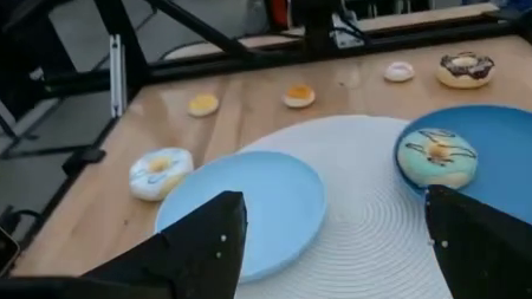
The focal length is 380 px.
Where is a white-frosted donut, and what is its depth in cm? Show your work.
Location: (159, 171)
Edge pixels: (134, 195), (180, 149)
Size in the image = √((180 - 134)² + (195 - 149)²) = 65 px
True size ≈ 8.0 cm
Distance from the camera = focal length · true size / size in the image = 380 · 8.0 / 65 = 46.8 cm
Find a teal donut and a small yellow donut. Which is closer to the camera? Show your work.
Teal donut: pixel (436, 157), depth ≈ 39.4 cm
Small yellow donut: pixel (202, 104), depth ≈ 63.4 cm
Compare the depths: 39.4 < 63.4
Answer: teal donut
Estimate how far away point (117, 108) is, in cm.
68.5
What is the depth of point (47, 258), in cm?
42.4
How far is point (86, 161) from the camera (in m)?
0.567
